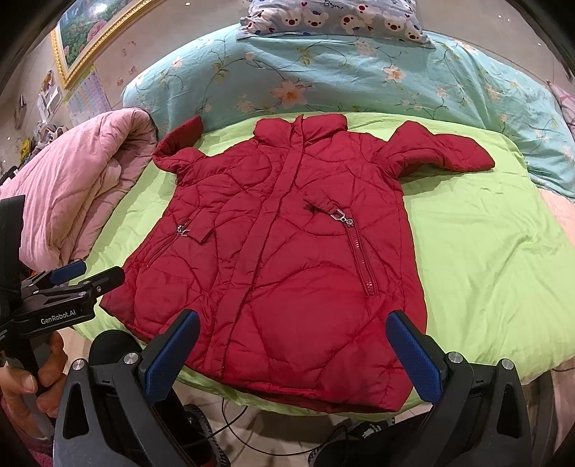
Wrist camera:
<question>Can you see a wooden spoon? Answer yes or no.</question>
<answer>no</answer>
<question>Where in the image can you see a red quilted jacket?</question>
<answer>(x=288, y=259)</answer>
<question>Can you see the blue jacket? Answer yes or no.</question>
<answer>no</answer>
<question>If I drew a straight line from the point at (x=291, y=268) to the point at (x=138, y=130), how long would it be?</question>
<answer>~32.7 inches</answer>
